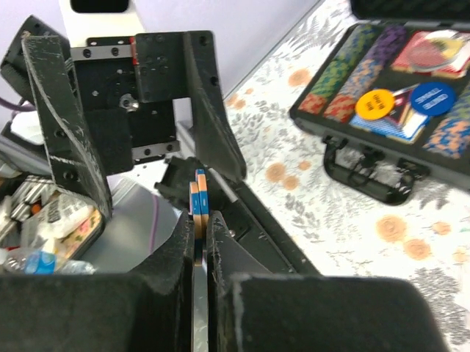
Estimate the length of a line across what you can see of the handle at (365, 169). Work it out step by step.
Actual size ~ 5.0 cm
Endpoints: (355, 189), (372, 158)
Apparent size = sqrt((372 - 355)**2 + (189 - 158)**2) = 35 px
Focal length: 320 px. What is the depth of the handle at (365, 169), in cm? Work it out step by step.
Depth = focal length * actual size / apparent size = 320 * 5.0 / 35 = 45.7 cm
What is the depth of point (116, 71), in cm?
24.0
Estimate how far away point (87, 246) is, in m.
0.850
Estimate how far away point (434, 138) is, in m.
0.384
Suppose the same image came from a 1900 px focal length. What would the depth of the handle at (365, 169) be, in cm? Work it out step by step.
Depth = focal length * actual size / apparent size = 1900 * 5.0 / 35 = 271.4 cm
